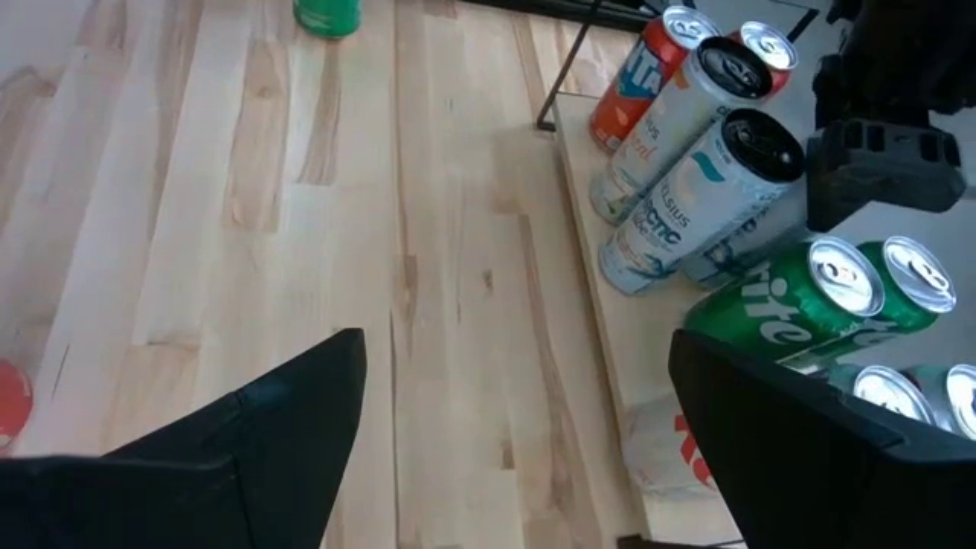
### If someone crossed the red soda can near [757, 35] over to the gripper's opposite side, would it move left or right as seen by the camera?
left

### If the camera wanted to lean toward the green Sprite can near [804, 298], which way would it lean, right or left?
right

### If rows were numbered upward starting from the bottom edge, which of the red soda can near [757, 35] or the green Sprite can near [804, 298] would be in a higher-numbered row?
the red soda can

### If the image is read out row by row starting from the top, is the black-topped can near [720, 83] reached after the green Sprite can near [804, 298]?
no

